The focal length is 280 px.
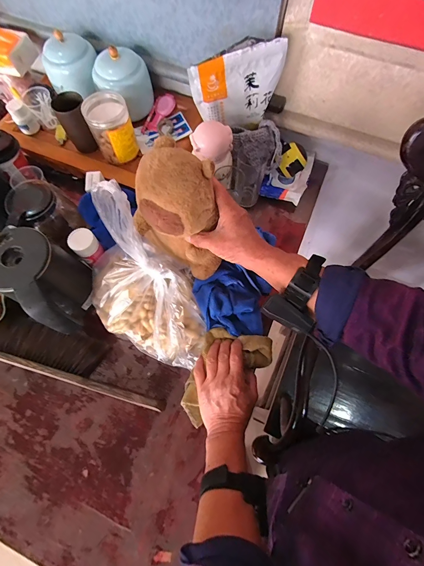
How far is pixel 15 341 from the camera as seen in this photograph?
525 mm

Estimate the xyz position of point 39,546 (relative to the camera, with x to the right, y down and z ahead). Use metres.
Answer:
(-0.266, 0.406, 0.426)

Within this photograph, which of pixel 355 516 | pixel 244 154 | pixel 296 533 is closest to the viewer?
pixel 355 516

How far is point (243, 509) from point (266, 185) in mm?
588

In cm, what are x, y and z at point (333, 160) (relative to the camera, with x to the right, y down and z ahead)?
(29.3, -29.6, 66.6)

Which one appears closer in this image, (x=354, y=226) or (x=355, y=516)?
(x=355, y=516)

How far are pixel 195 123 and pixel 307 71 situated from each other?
0.27 metres

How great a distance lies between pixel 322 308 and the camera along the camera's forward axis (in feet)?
1.25

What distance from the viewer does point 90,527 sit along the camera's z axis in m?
0.43

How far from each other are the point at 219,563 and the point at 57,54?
0.90 m

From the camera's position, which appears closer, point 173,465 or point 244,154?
point 173,465

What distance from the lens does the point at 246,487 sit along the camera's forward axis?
14.21 inches

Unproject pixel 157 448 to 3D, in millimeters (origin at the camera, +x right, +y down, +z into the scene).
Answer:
(-93, 282, 470)

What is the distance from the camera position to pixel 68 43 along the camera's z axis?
1.944 ft

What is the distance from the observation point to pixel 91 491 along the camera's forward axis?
45.1cm

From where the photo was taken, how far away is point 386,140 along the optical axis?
0.56m

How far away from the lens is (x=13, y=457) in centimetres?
46.7

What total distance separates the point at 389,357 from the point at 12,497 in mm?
608

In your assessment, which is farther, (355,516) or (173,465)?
(173,465)

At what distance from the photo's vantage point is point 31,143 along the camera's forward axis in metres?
0.63

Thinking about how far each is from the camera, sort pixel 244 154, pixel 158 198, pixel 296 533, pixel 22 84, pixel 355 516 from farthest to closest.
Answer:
pixel 22 84 → pixel 244 154 → pixel 158 198 → pixel 296 533 → pixel 355 516

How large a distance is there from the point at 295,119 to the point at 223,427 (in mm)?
624

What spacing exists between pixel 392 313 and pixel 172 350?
13.16 inches
